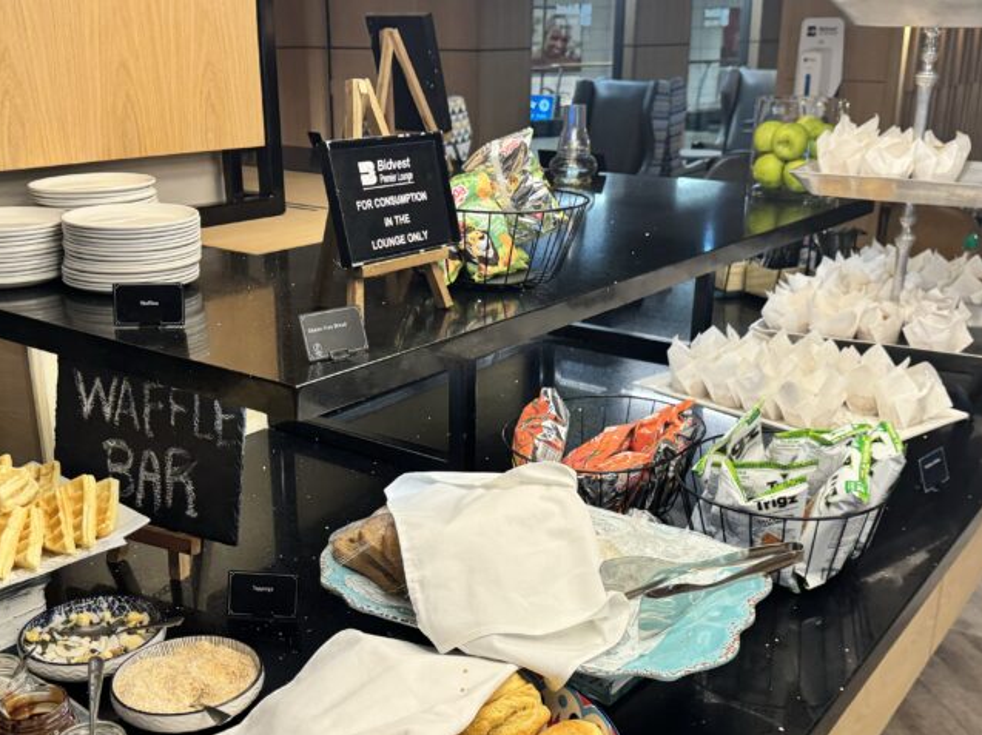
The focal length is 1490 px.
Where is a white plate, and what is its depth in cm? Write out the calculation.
Pixel: (904, 433)
Opposite edges: (635, 382), (967, 418)
Size in the image = √((967 − 635)² + (418 − 382)²) = 334 px
Real size ≈ 43.3 cm
Distance from the camera = focal length × real size ÷ size in the image = 1490 × 43.3 ÷ 334 = 193.2 cm
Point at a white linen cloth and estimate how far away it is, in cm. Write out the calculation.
Pixel: (507, 567)
Opposite edges: (400, 479), (605, 649)
Size in the image = √((605 − 400)² + (649 − 479)²) = 266 px
Real size ≈ 23.6 cm
Distance from the camera = focal length × real size ÷ size in the image = 1490 × 23.6 ÷ 266 = 132.2 cm
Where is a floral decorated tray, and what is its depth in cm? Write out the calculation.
Pixel: (655, 623)
Opposite edges: (321, 581), (753, 614)
Size in the image = √((753 − 321)² + (614 − 581)²) = 433 px
Real size ≈ 39.5 cm
Distance from the camera = focal length × real size ÷ size in the image = 1490 × 39.5 ÷ 433 = 135.9 cm
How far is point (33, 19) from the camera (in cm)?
177.1
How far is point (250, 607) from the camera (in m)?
1.486
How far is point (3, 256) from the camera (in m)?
1.679
